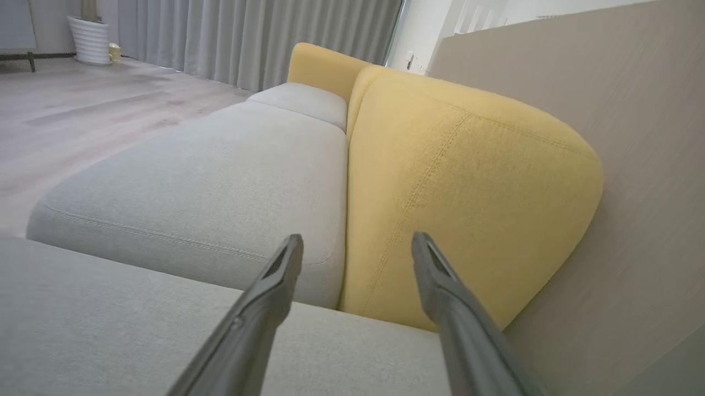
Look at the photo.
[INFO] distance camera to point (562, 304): 43.4 centimeters.
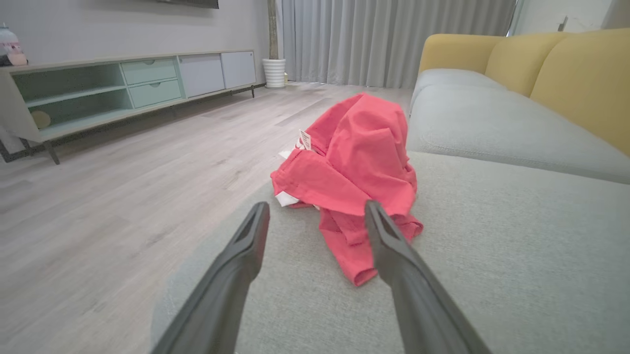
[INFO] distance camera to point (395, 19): 314.5 centimeters.
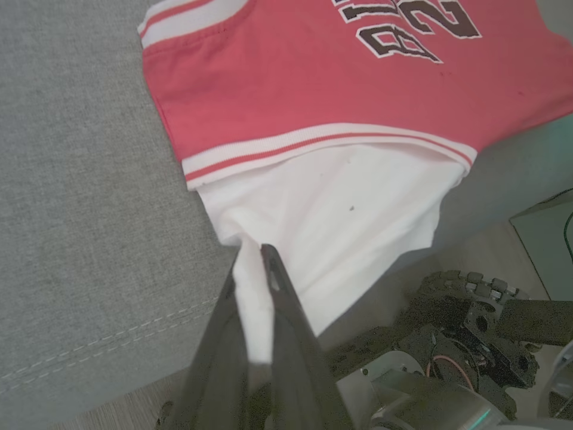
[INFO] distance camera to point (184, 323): 14.4 centimeters.
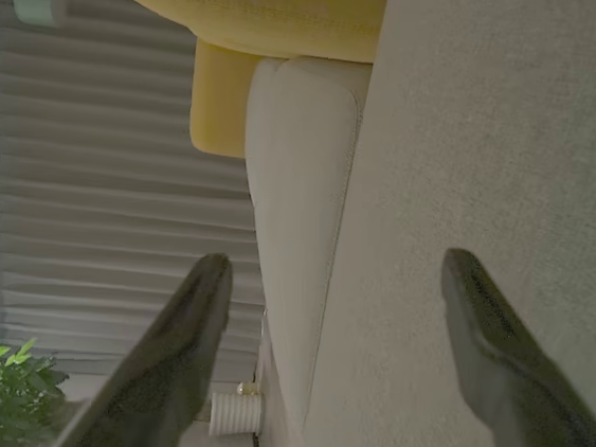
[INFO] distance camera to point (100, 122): 377.9 centimeters.
